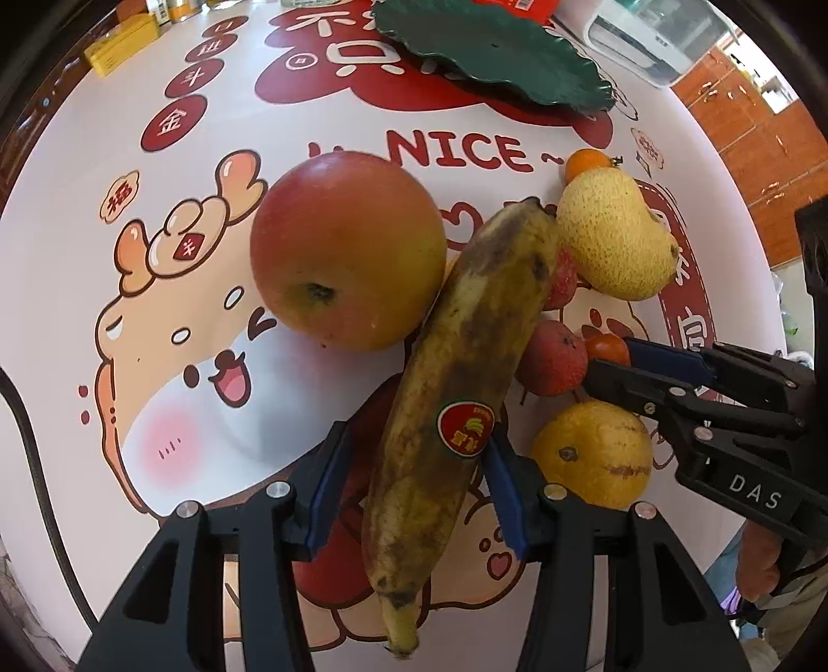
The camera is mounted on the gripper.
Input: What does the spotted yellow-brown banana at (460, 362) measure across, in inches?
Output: Roughly 1.3 inches.
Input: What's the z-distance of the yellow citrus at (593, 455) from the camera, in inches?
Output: I'd estimate 4.0 inches.
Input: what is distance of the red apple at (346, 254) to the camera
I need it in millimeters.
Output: Estimated at 81 millimeters.
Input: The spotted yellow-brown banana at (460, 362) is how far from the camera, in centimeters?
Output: It's 9.3 centimeters away.
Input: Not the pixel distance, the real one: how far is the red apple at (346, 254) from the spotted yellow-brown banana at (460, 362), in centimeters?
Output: Around 4.4 centimeters, point to point.
